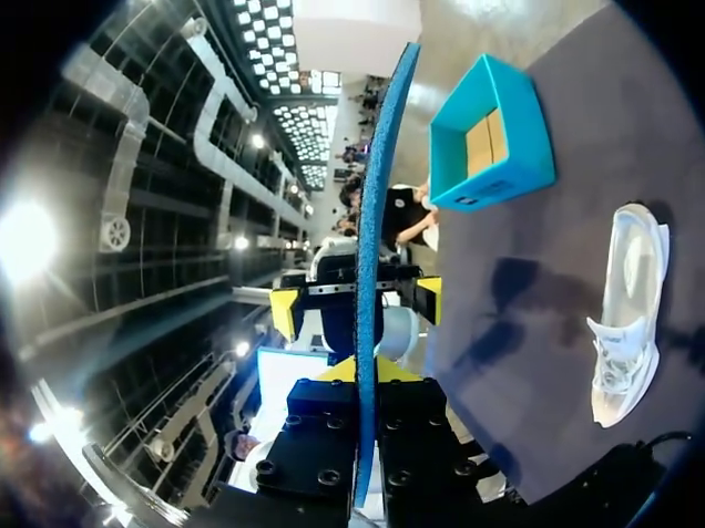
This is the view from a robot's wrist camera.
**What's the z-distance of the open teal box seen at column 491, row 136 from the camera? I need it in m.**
Approx. 0.502 m

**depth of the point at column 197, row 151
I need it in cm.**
Approx. 413.9 cm

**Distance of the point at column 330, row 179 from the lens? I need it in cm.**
Approx. 722.8 cm

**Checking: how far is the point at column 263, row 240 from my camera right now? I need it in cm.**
Approx. 756.1 cm

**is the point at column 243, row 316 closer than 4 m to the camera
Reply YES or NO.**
NO

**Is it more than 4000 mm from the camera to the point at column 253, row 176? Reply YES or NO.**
YES

